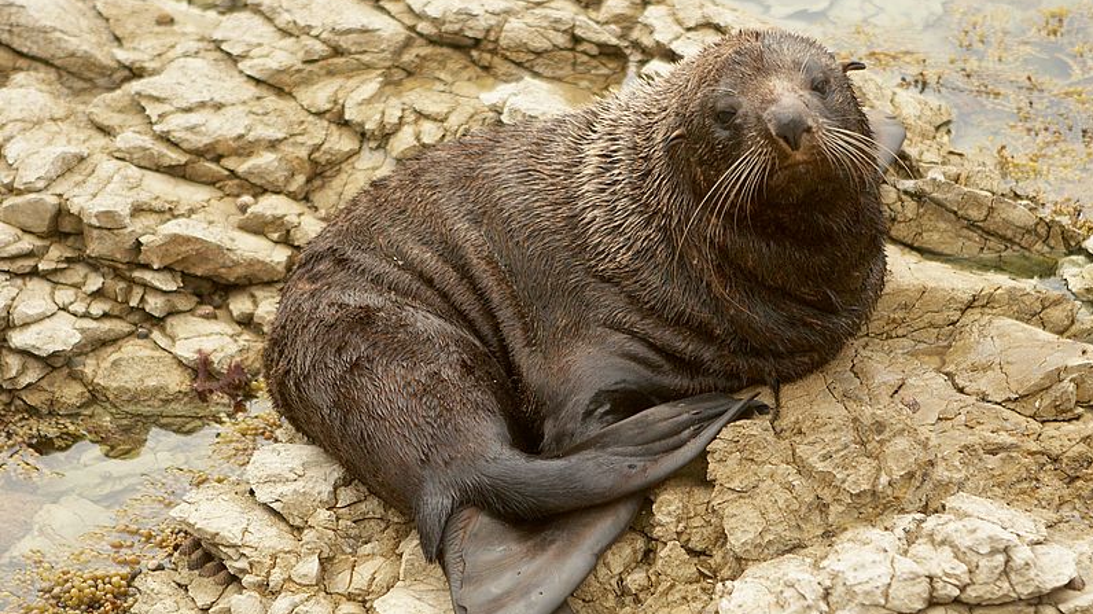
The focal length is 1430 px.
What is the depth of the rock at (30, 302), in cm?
888.3
